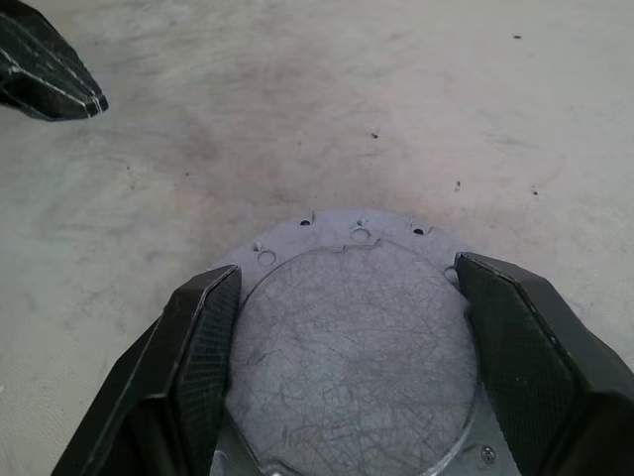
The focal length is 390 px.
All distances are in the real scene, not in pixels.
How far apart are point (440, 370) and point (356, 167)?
0.112m

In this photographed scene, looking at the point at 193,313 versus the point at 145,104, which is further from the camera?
the point at 145,104

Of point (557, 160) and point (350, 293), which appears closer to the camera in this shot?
point (350, 293)

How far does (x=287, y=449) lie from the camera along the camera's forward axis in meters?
0.075

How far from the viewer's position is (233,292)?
0.310 ft

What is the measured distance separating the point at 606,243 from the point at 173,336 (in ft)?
0.483

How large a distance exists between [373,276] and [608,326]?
0.272 ft

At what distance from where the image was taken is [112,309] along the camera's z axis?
14.3 centimetres

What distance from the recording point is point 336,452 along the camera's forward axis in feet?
0.245

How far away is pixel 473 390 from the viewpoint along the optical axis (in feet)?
0.262

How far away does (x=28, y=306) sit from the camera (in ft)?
0.483

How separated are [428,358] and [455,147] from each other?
0.392ft

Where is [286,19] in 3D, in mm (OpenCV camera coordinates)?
(-16, -143, 255)

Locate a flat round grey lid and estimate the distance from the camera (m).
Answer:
[347, 347], 0.087 m

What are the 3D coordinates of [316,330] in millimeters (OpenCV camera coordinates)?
(1, 21, 90)

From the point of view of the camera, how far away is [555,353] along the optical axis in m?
0.062

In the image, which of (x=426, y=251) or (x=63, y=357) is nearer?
(x=426, y=251)

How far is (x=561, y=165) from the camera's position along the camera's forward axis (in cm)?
16.1
